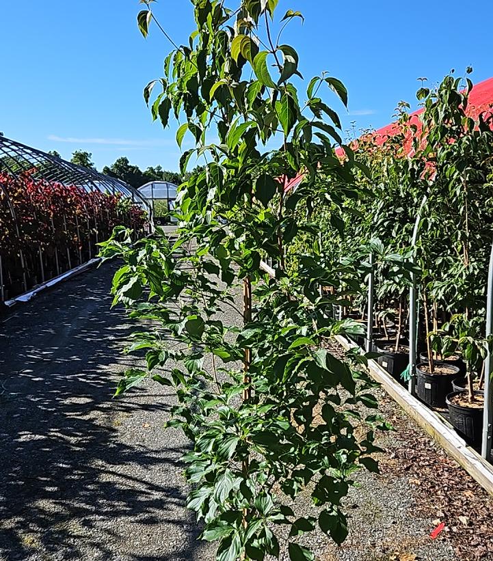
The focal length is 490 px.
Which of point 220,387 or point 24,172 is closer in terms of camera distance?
point 220,387

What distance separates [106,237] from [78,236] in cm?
323

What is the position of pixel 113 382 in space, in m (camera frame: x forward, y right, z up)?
(5.07, -1.36, -1.04)

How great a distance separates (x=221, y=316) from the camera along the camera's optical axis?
8148mm

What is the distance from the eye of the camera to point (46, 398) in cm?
468

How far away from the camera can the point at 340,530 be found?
62.3 inches

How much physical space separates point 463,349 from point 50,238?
9.18 m

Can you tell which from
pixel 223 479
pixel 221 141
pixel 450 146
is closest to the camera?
pixel 223 479

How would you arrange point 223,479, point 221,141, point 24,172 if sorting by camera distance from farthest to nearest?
point 24,172 → point 221,141 → point 223,479

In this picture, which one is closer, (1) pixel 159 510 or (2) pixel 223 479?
(2) pixel 223 479

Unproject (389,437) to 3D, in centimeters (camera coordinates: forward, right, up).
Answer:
(377, 109, -120)

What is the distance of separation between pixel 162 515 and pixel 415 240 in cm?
251

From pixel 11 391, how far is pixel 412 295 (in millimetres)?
3868

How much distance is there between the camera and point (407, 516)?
110 inches

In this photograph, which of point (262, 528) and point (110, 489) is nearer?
point (262, 528)

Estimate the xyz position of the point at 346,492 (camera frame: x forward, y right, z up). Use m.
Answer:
(1.51, 0.30, -0.65)

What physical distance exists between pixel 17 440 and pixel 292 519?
2.31m

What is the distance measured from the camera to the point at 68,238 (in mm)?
11664

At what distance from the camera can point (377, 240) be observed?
4.96 feet

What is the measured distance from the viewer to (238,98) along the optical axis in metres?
1.39

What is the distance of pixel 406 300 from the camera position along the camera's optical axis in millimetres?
5340

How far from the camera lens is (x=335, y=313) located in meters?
7.02

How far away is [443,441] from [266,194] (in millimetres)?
2961
